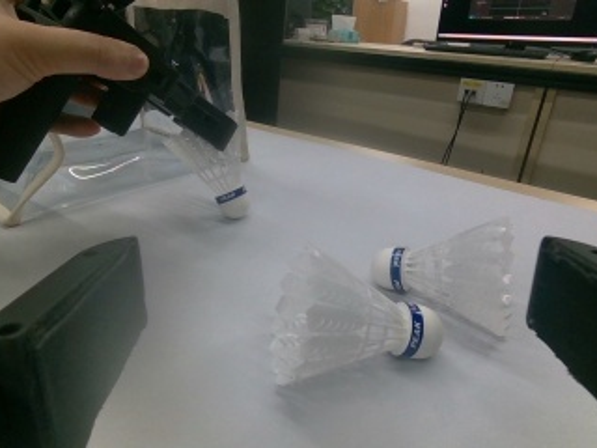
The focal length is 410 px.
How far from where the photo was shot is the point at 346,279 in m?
0.173

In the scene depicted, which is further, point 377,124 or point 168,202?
point 377,124

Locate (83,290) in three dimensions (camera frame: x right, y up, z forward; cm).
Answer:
(-3.5, -1.1, 6.6)

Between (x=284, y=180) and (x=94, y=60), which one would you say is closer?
(x=94, y=60)

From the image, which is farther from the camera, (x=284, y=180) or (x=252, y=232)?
(x=284, y=180)

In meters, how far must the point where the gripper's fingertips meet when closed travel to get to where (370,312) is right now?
0.071

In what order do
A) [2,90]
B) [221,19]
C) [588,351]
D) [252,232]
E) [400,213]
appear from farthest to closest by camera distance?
[221,19], [400,213], [252,232], [2,90], [588,351]

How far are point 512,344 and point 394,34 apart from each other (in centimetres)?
186.4

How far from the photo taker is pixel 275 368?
18.9cm

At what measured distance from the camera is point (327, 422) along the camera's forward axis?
16.4cm

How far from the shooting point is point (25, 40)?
7.27 inches

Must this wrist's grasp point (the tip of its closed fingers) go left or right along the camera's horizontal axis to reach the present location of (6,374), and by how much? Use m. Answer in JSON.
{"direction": "left", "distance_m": 0.047}

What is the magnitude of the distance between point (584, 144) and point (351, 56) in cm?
81.2

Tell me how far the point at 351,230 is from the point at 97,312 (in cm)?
26.4

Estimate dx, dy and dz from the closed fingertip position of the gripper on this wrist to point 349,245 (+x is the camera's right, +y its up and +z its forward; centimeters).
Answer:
(2.9, -1.0, 18.7)

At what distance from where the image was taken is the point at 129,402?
16.9cm

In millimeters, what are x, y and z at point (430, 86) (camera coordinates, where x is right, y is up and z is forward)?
(445, 465, 1368)

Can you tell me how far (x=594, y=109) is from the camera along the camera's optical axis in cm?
113.9

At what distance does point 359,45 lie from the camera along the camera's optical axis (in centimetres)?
148.7

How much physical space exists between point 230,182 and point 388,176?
7.67 inches

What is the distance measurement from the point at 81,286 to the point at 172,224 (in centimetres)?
26.0

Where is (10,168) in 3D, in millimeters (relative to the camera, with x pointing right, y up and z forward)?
(-161, 31, 225)

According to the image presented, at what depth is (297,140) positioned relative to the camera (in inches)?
21.61

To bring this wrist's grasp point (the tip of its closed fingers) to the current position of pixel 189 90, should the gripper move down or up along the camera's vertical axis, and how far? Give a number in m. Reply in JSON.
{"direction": "up", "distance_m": 0.089}

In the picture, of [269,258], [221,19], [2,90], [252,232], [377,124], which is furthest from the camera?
[377,124]

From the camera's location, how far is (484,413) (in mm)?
171

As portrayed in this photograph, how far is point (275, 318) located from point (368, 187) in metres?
0.220
